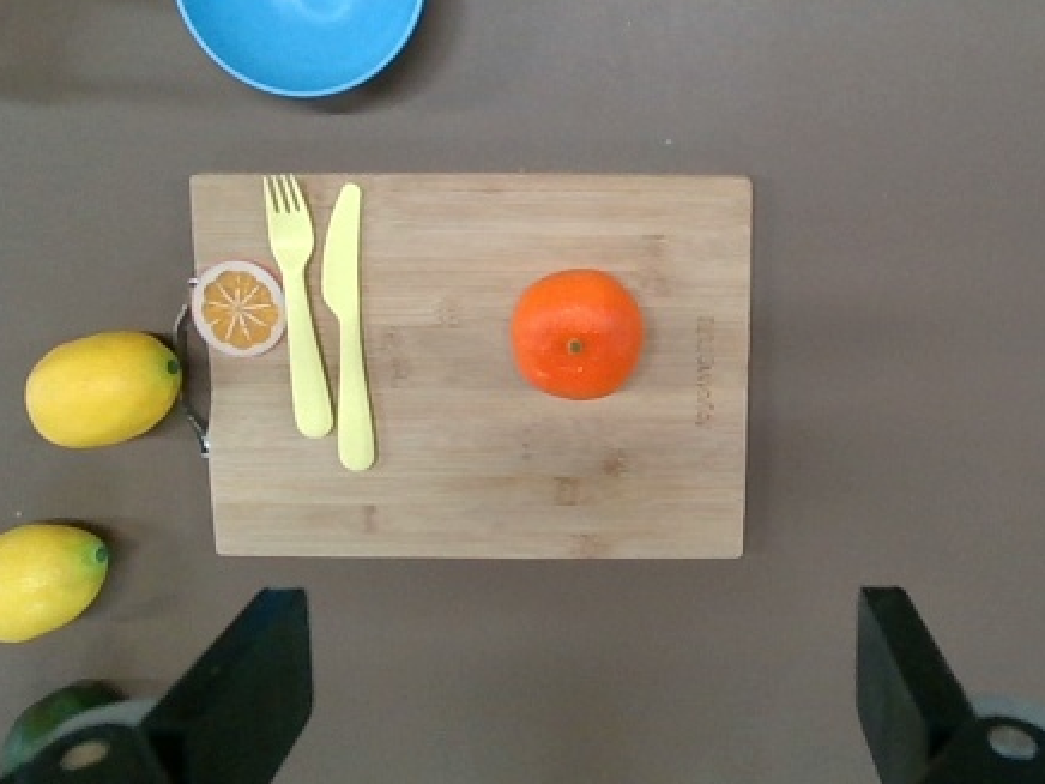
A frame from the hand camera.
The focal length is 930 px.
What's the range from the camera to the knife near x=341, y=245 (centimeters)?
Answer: 54.4
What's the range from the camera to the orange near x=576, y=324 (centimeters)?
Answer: 49.9
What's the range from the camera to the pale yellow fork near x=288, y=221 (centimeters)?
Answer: 53.9
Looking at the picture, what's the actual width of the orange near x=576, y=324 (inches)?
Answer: 2.8
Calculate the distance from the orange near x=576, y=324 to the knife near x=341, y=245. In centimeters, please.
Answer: 15.4
